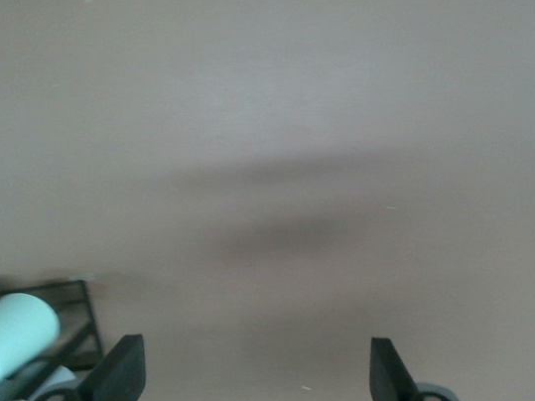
Could you estimate how far the light blue cup is from the fingertips of the gripper? Give it in millimetres.
=> 367
